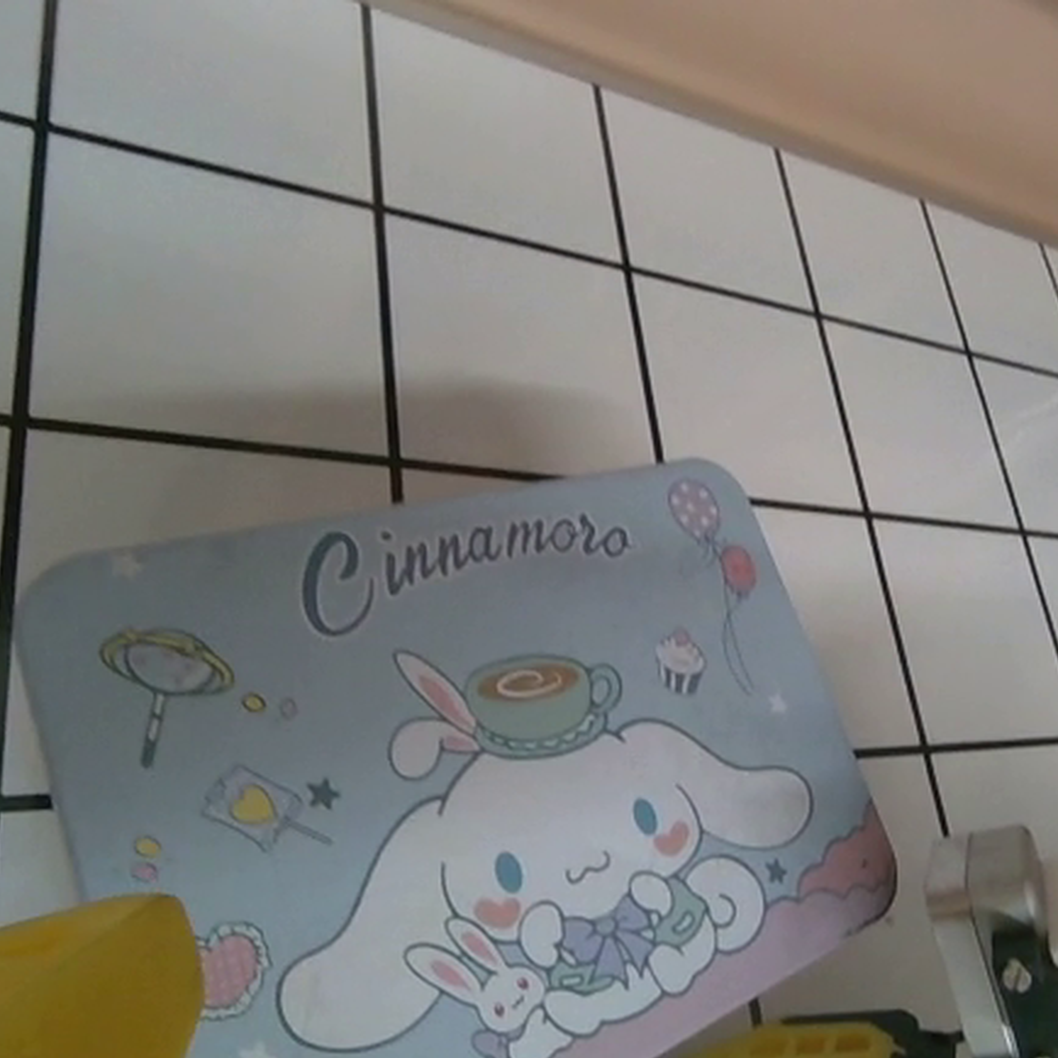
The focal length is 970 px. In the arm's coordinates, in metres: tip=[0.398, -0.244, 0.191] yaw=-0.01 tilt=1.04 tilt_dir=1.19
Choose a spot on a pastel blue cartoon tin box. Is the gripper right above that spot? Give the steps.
Pastel blue cartoon tin box: pixel (493, 791)
Going straight down, the gripper lands at: (368, 1002)
Error right in the image ≈ 0.021 m
Error up in the image ≈ 0.041 m
Image right, in the arm's axes = (cos(yaw), sin(yaw)) = (cos(-0.01), sin(-0.01)) = (1.000, -0.010)
Image up, in the arm's axes = (-sin(yaw), cos(yaw)) = (0.010, 1.000)
Move = error right * image right + error up * image up = 0.021 * (1.000, -0.010) + 0.041 * (0.010, 1.000) = (0.021, 0.041) m
Goal = tip + move = (0.398, -0.244) + (0.021, 0.041) = (0.419, -0.203) m
Distance to move = sqrt(0.021^2 + 0.041^2) = 0.046 m
Lined up (within 0.02 m)? 0.046 >= 0.02, so no
